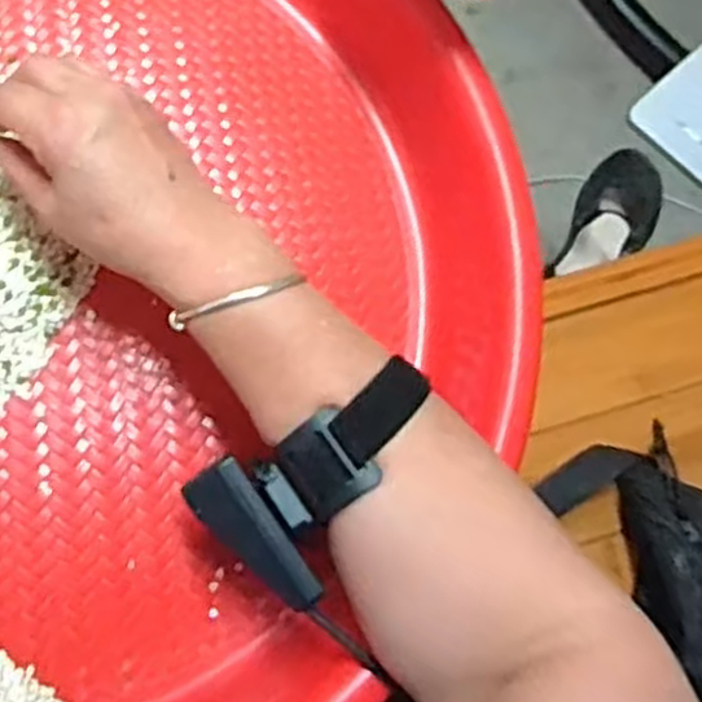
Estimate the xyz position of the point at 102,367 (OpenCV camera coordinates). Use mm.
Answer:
(-132, 9, 476)

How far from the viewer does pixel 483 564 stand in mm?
385

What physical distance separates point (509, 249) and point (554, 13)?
2.252 feet

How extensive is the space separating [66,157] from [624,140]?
0.85 meters

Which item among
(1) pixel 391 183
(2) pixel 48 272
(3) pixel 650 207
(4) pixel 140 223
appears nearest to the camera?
(4) pixel 140 223

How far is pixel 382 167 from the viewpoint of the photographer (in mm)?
528

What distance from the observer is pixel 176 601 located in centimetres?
47.1

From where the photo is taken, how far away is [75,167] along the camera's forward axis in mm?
366

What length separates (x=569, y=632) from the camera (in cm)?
37.2

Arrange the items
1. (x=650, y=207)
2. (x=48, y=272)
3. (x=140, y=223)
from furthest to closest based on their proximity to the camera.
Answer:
1. (x=650, y=207)
2. (x=48, y=272)
3. (x=140, y=223)

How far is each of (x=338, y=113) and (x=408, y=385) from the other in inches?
7.74

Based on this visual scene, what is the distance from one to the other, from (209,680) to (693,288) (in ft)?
1.39

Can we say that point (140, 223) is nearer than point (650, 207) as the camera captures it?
Yes

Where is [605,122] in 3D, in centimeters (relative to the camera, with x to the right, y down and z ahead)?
(28.3, -26.4, 109.1)

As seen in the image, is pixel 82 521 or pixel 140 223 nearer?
pixel 140 223

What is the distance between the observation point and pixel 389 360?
0.41m

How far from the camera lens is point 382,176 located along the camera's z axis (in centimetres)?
52.8

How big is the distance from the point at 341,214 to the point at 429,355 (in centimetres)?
9.0

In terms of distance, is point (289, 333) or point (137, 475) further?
point (137, 475)

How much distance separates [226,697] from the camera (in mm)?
475

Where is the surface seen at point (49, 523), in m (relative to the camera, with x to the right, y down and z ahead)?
(-0.152, 0.087, 0.457)

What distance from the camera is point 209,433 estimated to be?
48.5 centimetres

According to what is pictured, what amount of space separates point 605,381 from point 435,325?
197mm
